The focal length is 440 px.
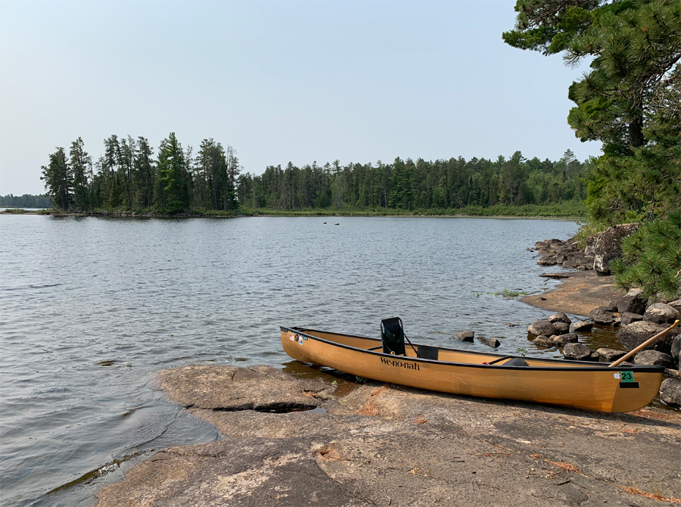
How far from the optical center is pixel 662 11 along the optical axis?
7.30 metres

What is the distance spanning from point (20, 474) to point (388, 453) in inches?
221

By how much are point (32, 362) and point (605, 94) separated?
49.8ft

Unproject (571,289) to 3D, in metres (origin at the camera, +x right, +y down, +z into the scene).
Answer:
(10.95, 1.70, 20.92)

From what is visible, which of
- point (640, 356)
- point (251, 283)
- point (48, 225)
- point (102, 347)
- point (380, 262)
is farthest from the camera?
point (48, 225)

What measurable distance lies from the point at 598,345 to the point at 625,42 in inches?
325

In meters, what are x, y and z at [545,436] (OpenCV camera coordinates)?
(3.20, 2.86, 6.91)

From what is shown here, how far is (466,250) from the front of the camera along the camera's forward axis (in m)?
44.4

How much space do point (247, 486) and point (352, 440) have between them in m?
1.89

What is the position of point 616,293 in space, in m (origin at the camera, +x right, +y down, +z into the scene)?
(11.12, 1.60, 17.81)

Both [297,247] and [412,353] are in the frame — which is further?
[297,247]

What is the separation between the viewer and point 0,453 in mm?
7344

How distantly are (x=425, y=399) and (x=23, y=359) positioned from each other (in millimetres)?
10644

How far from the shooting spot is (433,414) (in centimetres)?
800

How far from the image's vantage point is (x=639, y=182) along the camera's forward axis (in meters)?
10.5

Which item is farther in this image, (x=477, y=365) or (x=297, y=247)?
(x=297, y=247)

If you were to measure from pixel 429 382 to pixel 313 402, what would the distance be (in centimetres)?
240

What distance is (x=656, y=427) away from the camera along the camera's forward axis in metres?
7.29

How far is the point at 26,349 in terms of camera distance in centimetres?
1263

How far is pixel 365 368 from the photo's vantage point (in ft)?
32.9

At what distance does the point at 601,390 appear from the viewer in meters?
7.61

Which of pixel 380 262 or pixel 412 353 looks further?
pixel 380 262

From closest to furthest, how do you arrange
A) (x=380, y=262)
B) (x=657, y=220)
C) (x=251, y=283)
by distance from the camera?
(x=657, y=220), (x=251, y=283), (x=380, y=262)
